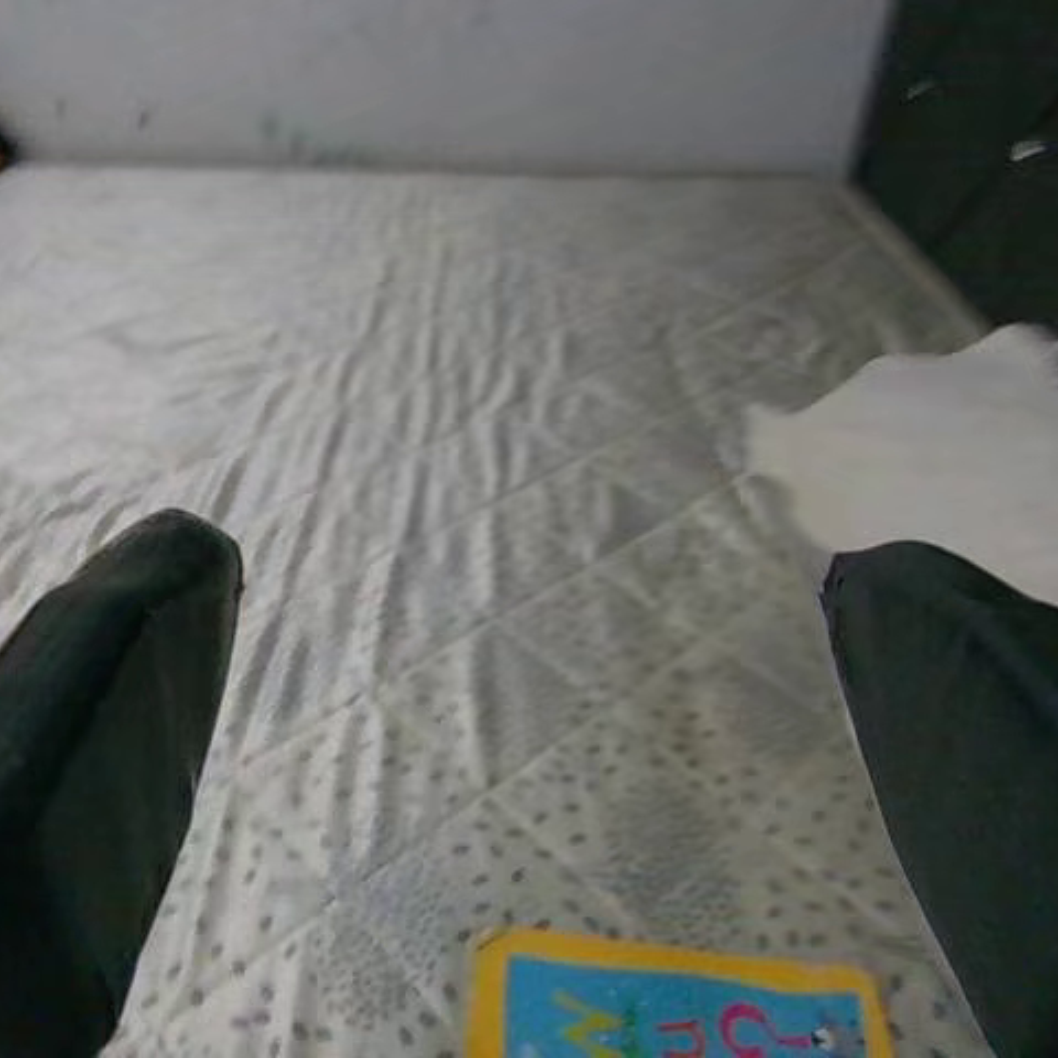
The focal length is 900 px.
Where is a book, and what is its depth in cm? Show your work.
Pixel: (677, 1003)
Endpoints: (468, 992), (878, 992)
Apparent span = 878 - 468 = 410 px
Physical span ~ 19.2 cm
Depth = focal length * physical span / apparent span = 900 * 19.2 / 410 = 42.1 cm
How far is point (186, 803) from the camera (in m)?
0.087
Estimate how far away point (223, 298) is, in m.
1.003
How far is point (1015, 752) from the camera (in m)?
0.071
